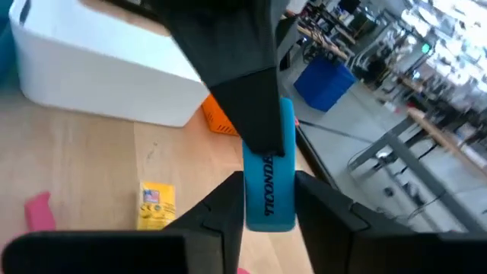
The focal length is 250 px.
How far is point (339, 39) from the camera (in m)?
4.99
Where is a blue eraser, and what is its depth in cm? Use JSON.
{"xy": [269, 170], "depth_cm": 9.6}
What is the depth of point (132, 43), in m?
0.35
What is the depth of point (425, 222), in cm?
244.7
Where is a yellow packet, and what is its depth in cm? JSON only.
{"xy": [157, 196], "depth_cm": 22.5}
